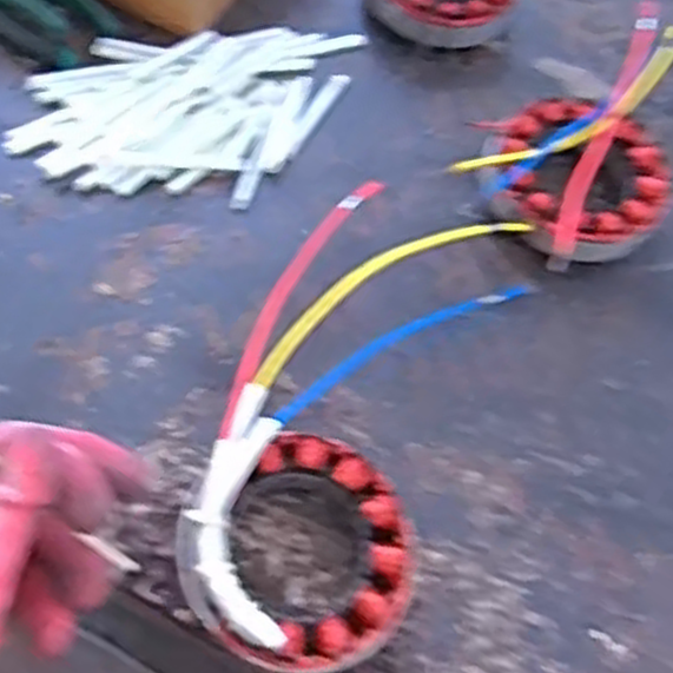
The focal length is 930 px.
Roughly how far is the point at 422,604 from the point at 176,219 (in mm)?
207

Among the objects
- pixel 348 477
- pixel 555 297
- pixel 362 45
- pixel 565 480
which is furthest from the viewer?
pixel 362 45

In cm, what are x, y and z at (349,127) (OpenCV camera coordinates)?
(0.7, -11.4, 49.5)

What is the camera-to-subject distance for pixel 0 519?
0.31 metres

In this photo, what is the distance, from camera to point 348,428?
42.6cm

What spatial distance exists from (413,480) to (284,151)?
0.18 m

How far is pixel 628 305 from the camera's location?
1.561 ft

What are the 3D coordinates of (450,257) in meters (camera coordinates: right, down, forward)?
(0.056, -0.041, 0.467)

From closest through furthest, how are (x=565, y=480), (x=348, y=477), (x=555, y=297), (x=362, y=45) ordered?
(x=348, y=477) → (x=565, y=480) → (x=555, y=297) → (x=362, y=45)

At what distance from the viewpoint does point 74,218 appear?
0.45 meters

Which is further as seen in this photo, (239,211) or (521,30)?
(521,30)

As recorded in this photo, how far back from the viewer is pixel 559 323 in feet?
1.52

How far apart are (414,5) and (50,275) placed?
0.823 feet

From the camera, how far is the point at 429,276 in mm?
461

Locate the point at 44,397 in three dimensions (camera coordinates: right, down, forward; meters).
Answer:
(-0.130, 0.027, 0.410)

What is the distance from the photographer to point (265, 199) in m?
0.47

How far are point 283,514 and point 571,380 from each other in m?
0.15

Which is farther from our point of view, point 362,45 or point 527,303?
point 362,45

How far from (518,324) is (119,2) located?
28.1 cm

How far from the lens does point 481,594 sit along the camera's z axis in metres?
0.41

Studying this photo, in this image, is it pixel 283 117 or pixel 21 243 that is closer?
pixel 21 243

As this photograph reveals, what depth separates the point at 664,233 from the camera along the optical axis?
0.50 metres

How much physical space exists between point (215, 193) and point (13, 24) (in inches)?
6.09
